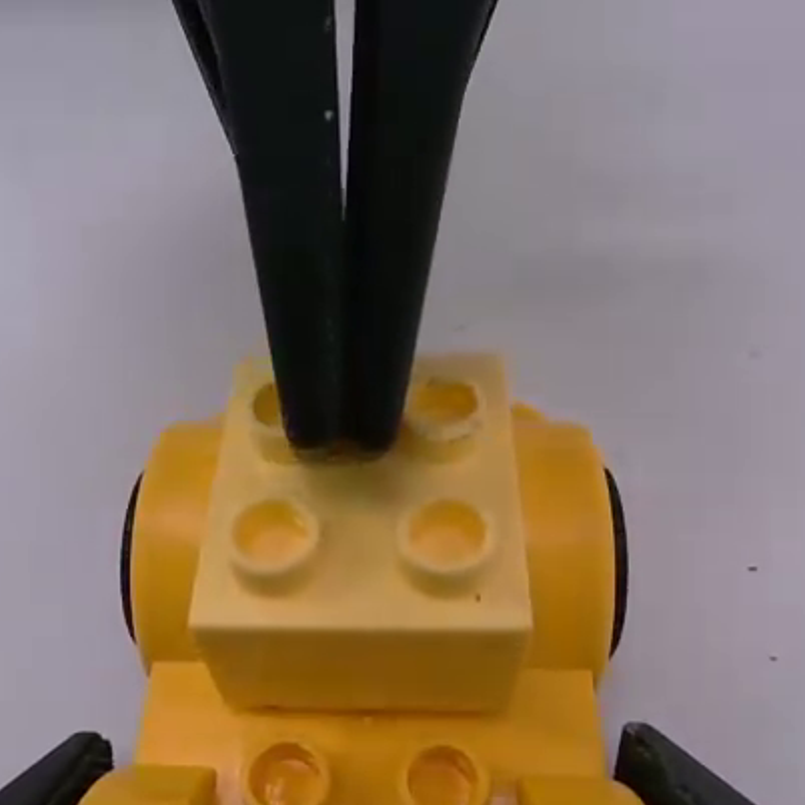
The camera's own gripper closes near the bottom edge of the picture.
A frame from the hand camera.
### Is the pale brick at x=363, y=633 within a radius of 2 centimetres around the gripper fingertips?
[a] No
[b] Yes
a

